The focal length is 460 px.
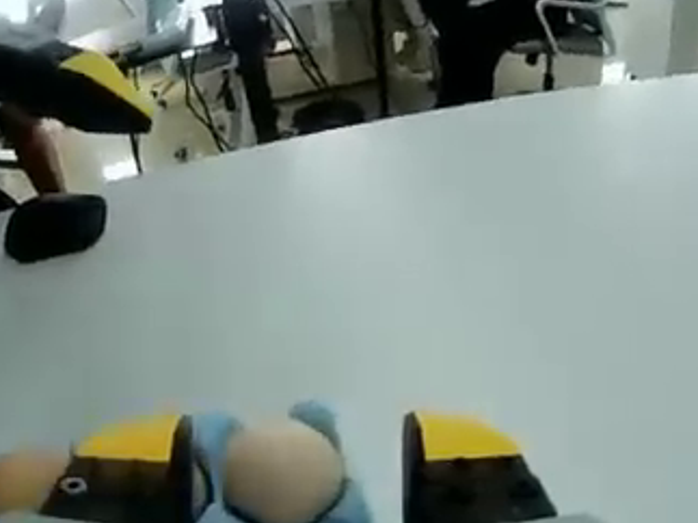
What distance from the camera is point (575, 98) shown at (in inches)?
17.51

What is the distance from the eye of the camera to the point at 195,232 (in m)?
0.315

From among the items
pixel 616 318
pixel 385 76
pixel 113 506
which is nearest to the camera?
pixel 113 506

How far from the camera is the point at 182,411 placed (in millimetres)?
202

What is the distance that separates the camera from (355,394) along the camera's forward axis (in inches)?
8.10

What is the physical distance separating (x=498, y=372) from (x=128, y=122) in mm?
195

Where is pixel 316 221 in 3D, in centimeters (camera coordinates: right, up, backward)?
(-2.2, 2.8, -31.2)

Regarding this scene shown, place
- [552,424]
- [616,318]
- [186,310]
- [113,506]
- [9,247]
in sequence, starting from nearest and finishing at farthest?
[113,506], [552,424], [616,318], [186,310], [9,247]

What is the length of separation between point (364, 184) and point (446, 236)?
87 mm

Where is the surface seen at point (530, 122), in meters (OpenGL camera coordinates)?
(0.181, 0.131, -0.406)

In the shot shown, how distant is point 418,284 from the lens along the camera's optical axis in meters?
0.257

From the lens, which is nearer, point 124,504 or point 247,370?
point 124,504

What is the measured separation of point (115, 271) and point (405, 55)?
2316 mm

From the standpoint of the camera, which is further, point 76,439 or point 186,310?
point 186,310

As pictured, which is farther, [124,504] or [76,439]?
[76,439]

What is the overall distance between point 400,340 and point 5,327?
10.30 inches

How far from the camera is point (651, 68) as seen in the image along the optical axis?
88.92 inches

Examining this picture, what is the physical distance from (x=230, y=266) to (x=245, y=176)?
0.119 m

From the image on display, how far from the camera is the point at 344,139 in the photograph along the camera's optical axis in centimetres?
40.8

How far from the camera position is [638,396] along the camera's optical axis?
18.0cm

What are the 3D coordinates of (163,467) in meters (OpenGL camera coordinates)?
(-0.037, -0.044, -0.081)

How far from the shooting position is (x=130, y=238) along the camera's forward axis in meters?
0.316

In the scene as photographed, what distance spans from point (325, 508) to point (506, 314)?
145mm
